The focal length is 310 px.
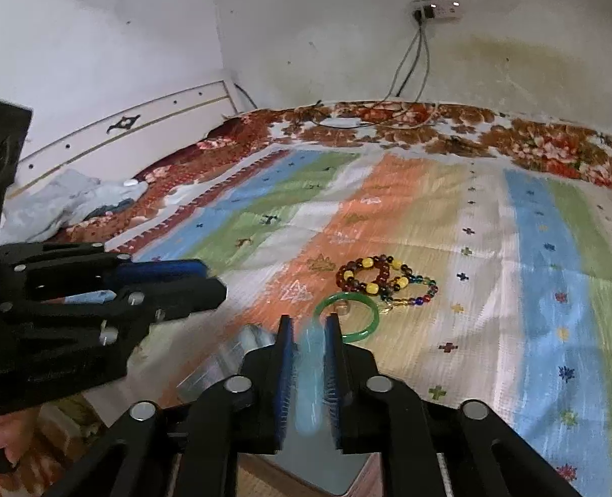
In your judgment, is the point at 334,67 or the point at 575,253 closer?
the point at 575,253

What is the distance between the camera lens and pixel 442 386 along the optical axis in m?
0.24

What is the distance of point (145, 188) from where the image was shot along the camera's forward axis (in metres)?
0.79

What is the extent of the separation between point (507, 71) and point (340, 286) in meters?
1.01

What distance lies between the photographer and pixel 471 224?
456 millimetres

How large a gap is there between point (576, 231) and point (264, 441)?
23.60 inches

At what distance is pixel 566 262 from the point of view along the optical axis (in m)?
0.34

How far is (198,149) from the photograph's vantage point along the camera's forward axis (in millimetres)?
1038

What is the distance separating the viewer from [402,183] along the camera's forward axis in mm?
625

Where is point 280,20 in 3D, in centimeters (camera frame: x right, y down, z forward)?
(-11.6, -97.5, 105.9)

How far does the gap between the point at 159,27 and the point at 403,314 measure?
1.38 meters

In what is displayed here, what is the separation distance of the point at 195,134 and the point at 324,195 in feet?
2.73

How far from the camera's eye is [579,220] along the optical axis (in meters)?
0.42

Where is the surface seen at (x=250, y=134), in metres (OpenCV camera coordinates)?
(-0.214, -0.435, 1.113)

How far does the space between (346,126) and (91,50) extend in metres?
1.00

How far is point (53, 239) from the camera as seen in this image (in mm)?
575

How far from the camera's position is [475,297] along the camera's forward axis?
1.073ft

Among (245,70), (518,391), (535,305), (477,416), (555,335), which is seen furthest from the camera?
(245,70)

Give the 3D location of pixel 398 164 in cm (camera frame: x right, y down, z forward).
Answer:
(22.5, -20.4, 71.4)

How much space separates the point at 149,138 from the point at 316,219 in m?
0.84

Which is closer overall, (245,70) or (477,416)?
(477,416)

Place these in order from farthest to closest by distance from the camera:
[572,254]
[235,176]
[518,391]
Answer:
[235,176] → [572,254] → [518,391]
